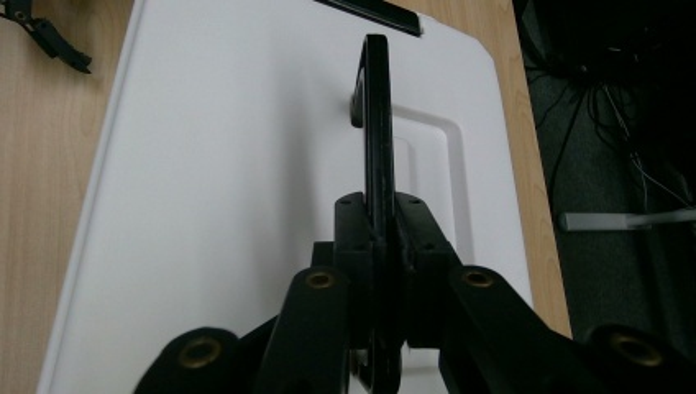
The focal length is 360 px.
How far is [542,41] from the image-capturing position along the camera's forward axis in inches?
56.15

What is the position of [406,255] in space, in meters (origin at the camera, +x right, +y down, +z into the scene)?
(0.013, 0.013, 0.081)

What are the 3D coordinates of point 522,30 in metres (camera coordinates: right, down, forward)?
(0.687, -0.652, 1.389)

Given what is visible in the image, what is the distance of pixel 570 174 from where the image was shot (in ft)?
4.470

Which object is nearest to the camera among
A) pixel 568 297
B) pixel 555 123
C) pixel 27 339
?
pixel 27 339

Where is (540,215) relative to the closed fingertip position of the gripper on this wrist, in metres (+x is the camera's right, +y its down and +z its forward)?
(0.225, 0.017, 0.318)

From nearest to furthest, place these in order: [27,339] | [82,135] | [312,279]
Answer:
[312,279]
[27,339]
[82,135]

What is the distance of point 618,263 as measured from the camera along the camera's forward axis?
1.368m

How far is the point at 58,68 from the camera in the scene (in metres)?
0.276

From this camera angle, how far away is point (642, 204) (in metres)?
1.481

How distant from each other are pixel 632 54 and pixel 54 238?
178.6cm

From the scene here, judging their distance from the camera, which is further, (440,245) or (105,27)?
(105,27)

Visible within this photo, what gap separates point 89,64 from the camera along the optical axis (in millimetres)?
285

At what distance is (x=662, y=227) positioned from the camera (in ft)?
4.940

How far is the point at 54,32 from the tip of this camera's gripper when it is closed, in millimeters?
283

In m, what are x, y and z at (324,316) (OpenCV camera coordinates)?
(-0.004, 0.020, 0.060)

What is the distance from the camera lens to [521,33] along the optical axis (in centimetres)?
138.4

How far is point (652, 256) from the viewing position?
1.449 meters

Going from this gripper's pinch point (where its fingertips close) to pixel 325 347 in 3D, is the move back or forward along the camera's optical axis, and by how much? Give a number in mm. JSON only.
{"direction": "back", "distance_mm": 59}

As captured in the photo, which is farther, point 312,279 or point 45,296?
point 45,296

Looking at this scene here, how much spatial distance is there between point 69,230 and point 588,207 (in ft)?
5.193

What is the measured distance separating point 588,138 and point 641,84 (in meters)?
0.439

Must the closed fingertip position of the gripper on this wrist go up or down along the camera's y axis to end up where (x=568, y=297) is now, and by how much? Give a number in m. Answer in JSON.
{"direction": "down", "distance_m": 0.350}

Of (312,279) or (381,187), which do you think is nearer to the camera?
(312,279)

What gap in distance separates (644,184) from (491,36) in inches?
58.98

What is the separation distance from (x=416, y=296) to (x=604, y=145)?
1.757m

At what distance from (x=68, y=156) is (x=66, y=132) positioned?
20mm
